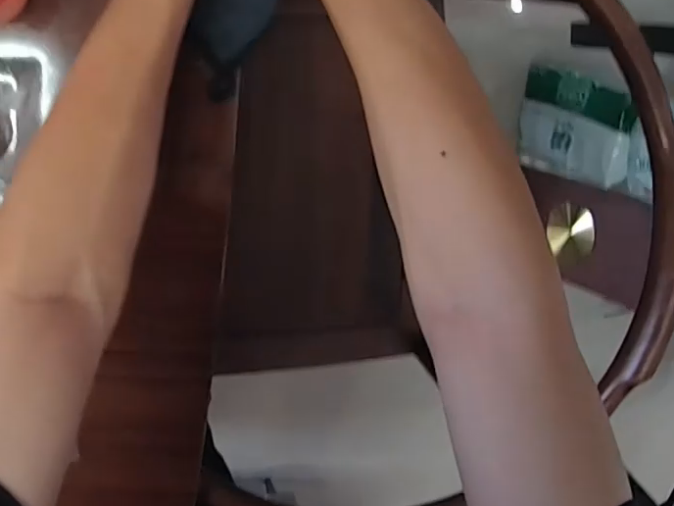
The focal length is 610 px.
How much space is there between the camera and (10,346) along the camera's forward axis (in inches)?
8.76

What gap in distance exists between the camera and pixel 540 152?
127.2 centimetres

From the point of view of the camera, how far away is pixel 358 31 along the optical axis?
0.316 metres

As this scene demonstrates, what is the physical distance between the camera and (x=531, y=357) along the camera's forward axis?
243 millimetres

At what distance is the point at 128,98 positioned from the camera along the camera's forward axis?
0.955 feet

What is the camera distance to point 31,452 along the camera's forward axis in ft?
0.697

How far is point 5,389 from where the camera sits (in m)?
0.214

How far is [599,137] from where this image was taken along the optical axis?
106.7 centimetres

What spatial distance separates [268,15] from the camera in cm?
43.0
